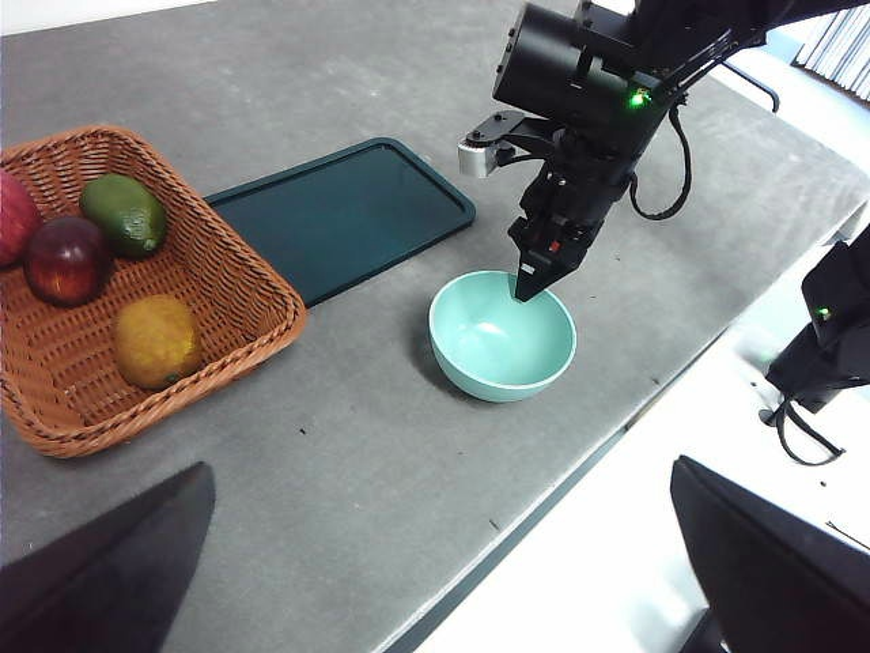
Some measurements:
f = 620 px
**Question:** What advance is still needed to bring the fingertips level with the apple at 68,259? A rough figure will do.
**Answer:** 33 centimeters.

**Question:** What depth would a depth sensor at the camera report for the bowl at 503,347? A rough figure will do.
**Answer:** 54 centimeters.

**Question:** Looking at the gripper, is the apple at 68,259 off to its left or its right?
**Answer:** Left.

**Question:** What distance along the pointing axis separates the jaws from the basket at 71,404? A rough figure will do.
**Answer:** 28 centimeters.

**Question:** Side of the basket with respect to the end effector: left or right?
**Answer:** Left.

**Question:** Side offset from my fingertips to the bowl at 503,347? A rough figure will do.
**Answer:** Right by 5 centimeters.

